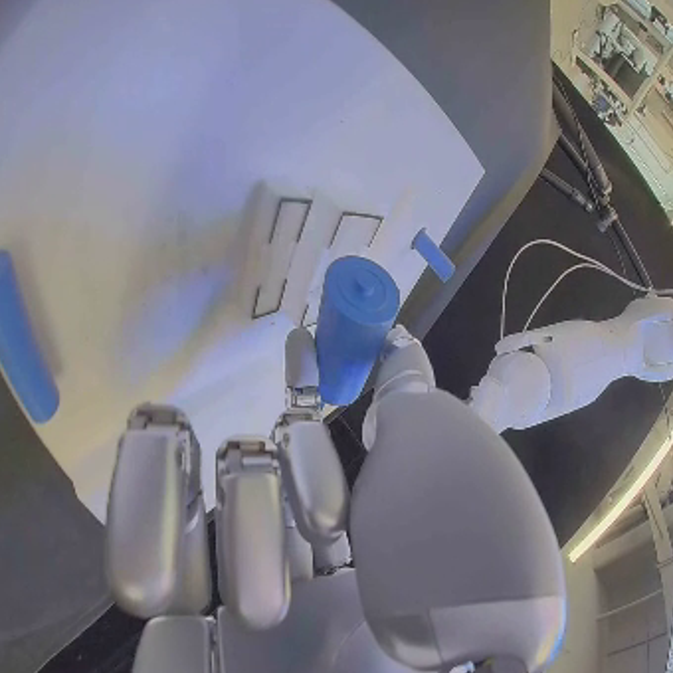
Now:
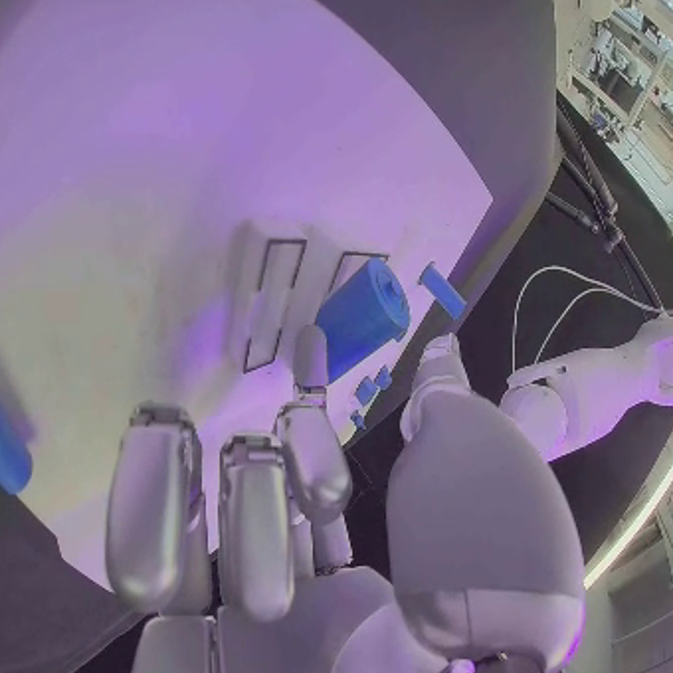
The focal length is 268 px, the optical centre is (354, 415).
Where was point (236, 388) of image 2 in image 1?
[245, 334]
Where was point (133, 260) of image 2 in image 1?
[165, 210]
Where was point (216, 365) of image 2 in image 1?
[228, 310]
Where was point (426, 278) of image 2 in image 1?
[418, 243]
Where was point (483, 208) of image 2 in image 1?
[476, 180]
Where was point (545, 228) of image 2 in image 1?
[538, 203]
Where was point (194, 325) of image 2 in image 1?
[211, 272]
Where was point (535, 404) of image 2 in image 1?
[520, 370]
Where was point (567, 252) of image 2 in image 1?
[559, 227]
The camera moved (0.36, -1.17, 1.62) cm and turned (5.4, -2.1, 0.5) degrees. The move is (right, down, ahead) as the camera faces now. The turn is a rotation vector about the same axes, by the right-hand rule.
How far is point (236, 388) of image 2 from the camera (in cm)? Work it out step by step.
In image 1: (245, 334)
Lens distortion: too large to triangulate
Depth ≈ 14.5 cm
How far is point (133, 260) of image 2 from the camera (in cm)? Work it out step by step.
In image 1: (165, 210)
Lens distortion: too large to triangulate
Depth ≈ 5.9 cm
